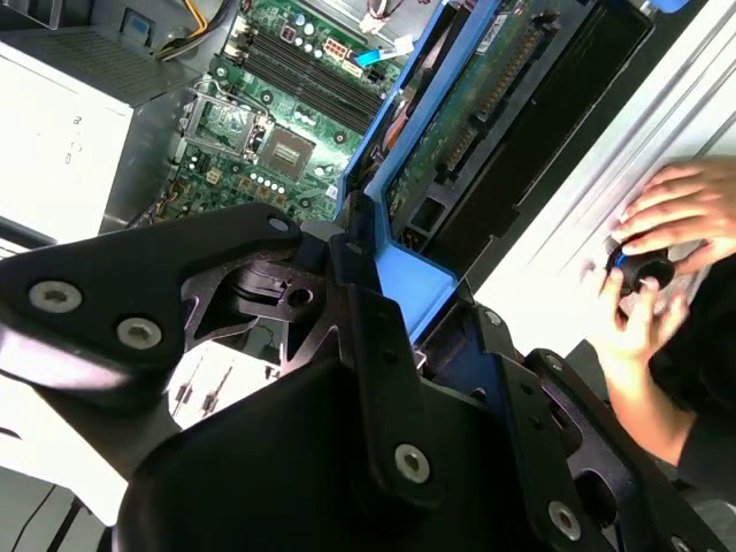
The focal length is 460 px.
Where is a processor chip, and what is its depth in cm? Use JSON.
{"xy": [288, 152], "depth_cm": 43.5}
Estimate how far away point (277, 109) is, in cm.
41.7
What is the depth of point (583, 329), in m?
0.550
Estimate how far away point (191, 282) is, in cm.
8.4
